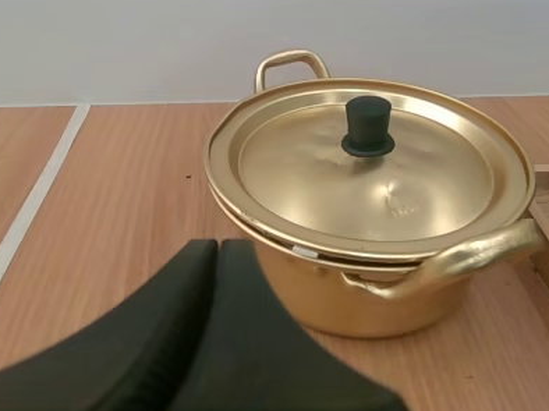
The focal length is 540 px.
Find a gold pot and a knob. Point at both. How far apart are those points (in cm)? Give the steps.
Gold pot: pixel (360, 304), depth ≈ 25.0 cm
Knob: pixel (367, 126), depth ≈ 27.6 cm
Gap across the image ≈ 8.3 cm
Depth gap = 27.6 − 25.0 = 2.6 cm
Distance = √(gap across the image² + depth gap²) = √(8.3² + 2.6²) = 8.7 cm
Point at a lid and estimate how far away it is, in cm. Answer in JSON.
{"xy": [297, 169], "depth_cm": 27.8}
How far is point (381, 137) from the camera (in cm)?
28.1
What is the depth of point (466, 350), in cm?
26.8
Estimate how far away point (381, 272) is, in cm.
22.0
